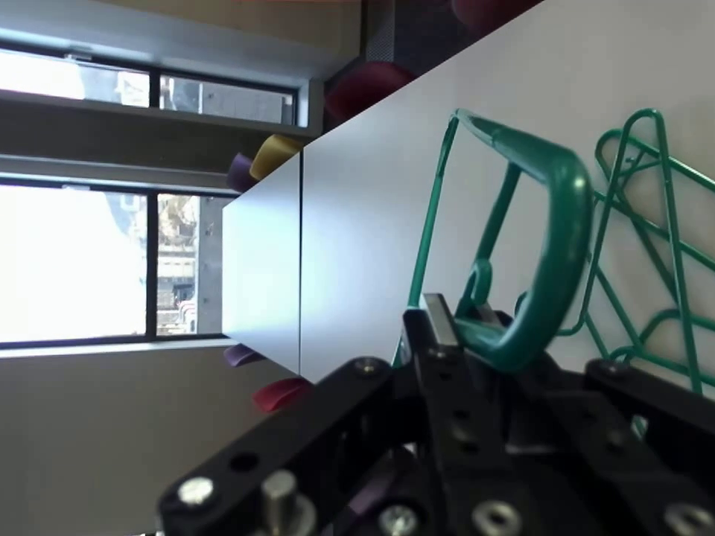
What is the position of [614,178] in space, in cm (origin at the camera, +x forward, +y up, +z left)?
(58.0, 10.2, -29.1)

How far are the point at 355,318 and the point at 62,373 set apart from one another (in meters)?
2.458

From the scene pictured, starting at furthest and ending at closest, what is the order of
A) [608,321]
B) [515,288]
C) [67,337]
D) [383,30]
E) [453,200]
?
[67,337], [383,30], [453,200], [515,288], [608,321]

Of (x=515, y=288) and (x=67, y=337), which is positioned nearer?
(x=515, y=288)

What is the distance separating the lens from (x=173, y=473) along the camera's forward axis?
3.289 m

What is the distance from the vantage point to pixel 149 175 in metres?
3.069

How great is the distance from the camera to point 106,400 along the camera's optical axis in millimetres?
3069

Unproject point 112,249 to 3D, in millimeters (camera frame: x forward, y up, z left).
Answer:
(3219, 116, 1549)

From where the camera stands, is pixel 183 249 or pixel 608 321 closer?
pixel 608 321

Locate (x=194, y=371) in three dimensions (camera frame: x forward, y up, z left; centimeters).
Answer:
(328.1, -66.6, 105.4)

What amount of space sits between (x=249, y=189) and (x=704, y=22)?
217.6 cm

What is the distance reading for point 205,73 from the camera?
3.395 metres

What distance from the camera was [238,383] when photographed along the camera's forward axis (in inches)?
134.50

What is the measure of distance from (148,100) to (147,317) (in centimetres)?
141.7

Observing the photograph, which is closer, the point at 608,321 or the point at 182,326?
the point at 608,321

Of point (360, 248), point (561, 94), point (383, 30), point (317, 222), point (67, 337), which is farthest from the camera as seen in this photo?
point (67, 337)

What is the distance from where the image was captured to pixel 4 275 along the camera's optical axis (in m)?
2.983

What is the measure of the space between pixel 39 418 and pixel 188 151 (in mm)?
1774

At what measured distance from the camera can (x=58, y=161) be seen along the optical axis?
2829 mm

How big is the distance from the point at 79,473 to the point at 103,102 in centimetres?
218.6

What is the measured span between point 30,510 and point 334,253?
2.805 metres

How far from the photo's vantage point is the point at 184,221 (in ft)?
11.097

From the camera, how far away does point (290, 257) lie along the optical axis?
173.5 cm
